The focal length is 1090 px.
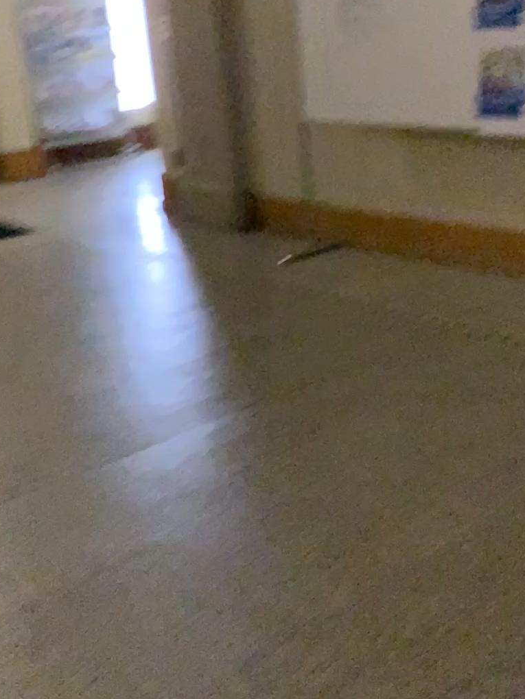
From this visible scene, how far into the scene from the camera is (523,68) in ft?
14.7

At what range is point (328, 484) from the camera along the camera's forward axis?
10.6ft

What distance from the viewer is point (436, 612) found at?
255cm

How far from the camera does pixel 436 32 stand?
483cm

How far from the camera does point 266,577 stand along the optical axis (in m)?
2.76

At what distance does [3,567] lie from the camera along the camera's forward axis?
2935 millimetres

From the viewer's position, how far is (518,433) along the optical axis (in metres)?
3.46

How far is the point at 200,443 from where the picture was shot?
3606 mm

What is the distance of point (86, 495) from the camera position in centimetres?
332
